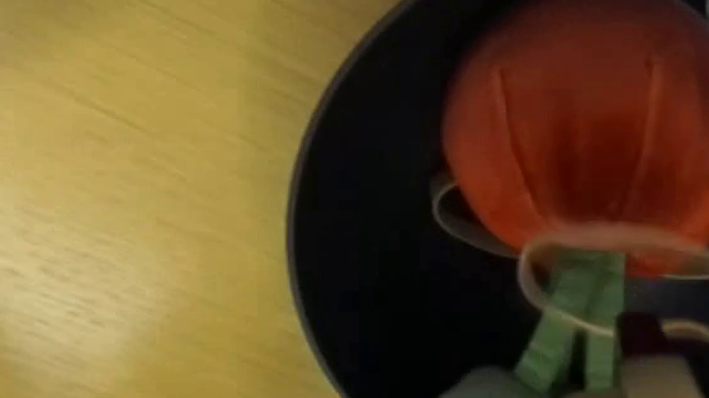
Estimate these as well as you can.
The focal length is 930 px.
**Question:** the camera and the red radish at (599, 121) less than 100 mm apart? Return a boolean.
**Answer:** false

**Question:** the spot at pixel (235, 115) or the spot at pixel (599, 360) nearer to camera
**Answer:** spot at pixel (599, 360)

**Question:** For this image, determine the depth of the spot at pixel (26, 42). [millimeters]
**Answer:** 300

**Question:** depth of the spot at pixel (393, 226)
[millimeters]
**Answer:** 278

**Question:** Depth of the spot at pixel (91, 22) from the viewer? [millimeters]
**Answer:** 294

